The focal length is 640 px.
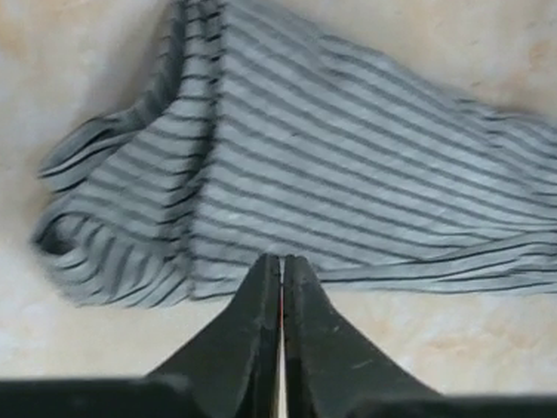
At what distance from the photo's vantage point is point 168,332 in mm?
235

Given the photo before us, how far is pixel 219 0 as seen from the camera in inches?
7.62

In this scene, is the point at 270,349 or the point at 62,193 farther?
the point at 62,193

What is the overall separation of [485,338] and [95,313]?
208 millimetres

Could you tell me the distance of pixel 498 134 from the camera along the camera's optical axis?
0.269m

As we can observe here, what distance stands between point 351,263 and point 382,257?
0.015 meters

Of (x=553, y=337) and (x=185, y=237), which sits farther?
(x=553, y=337)

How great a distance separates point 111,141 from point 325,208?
0.267 feet

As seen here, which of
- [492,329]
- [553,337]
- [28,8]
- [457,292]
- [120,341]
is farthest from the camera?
[553,337]

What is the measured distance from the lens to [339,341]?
0.314 feet

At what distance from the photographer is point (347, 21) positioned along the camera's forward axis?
0.231m

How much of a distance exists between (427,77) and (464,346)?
145 millimetres

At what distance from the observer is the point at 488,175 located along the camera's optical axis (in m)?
0.268

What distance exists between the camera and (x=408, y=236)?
0.859ft

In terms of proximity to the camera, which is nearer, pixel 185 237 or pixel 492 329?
pixel 185 237

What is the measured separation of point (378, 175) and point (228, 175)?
62mm

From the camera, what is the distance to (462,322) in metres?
0.320

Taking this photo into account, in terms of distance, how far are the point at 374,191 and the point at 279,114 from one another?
0.054 m

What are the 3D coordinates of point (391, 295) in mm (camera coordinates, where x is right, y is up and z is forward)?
(51, -39, 288)

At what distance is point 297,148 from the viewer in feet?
0.721

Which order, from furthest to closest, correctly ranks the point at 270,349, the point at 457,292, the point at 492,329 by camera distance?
the point at 492,329 → the point at 457,292 → the point at 270,349

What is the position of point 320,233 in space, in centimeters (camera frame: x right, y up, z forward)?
(1.6, -0.9, 23.9)

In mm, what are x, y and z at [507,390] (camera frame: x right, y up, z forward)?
(128, -101, 361)
